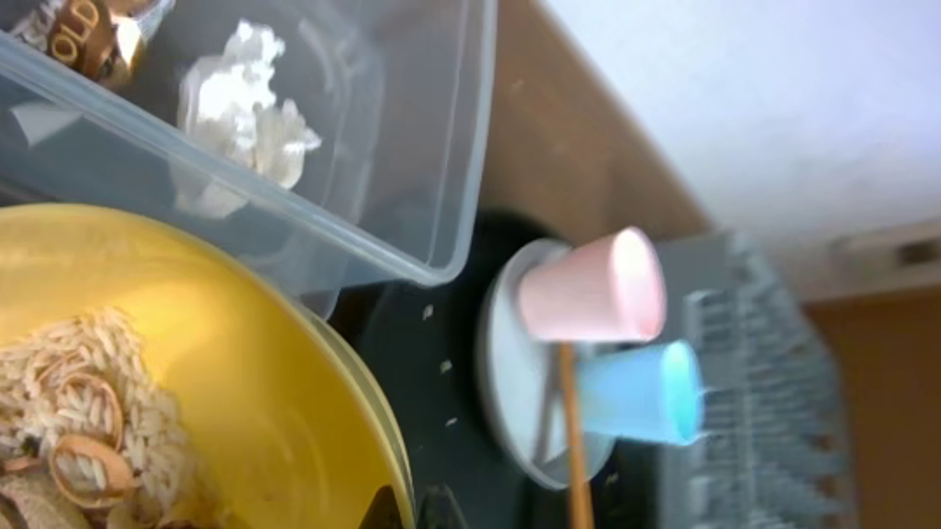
(1) Which side of the yellow bowl at (287, 418) would you tap to send it away from the middle of the picture, left or right?
Solution: Right.
(2) To get the yellow bowl at (287, 418) out of the picture by the longest sideways route, do I slide it left or right?
Solution: Right.
